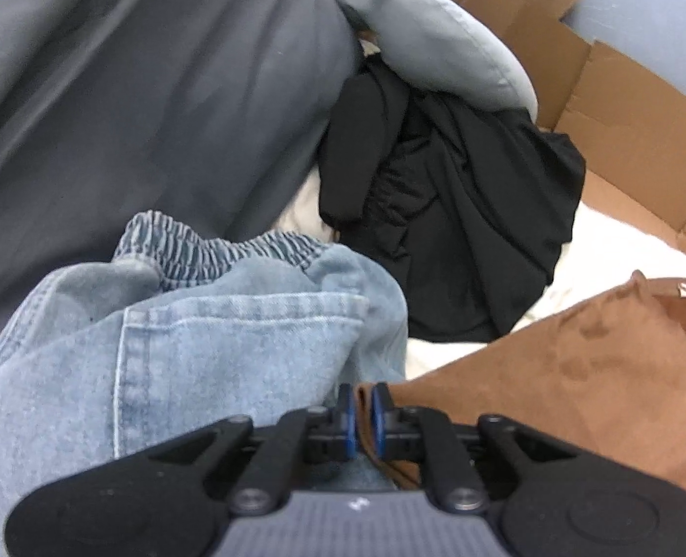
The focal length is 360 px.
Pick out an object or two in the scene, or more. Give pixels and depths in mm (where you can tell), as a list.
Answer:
- crumpled black cloth (455, 217): 280 mm
- cardboard box (655, 124)
- soft brown shirt (582, 368): 247 mm

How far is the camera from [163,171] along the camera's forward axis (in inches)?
8.63

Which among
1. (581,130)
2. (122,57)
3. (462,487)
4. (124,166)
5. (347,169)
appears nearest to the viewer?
(462,487)

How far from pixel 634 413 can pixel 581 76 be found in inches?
18.30

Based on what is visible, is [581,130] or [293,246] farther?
[581,130]

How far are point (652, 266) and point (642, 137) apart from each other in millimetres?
227

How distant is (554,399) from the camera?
0.743 ft

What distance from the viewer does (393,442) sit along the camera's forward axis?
90mm

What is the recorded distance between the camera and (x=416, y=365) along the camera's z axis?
0.832 feet

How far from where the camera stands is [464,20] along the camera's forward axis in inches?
9.15

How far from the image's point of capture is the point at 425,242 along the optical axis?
0.928 ft

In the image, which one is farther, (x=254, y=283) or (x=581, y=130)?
(x=581, y=130)

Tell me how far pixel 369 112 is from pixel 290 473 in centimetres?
27.5

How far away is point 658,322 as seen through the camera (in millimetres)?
284

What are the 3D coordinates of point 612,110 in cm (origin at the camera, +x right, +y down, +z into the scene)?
(40.8, -27.1, 39.8)

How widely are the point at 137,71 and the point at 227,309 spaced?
17.0 cm

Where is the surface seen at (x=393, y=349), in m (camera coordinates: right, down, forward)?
(0.033, 0.047, 0.237)

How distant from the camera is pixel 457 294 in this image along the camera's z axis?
27.6 cm
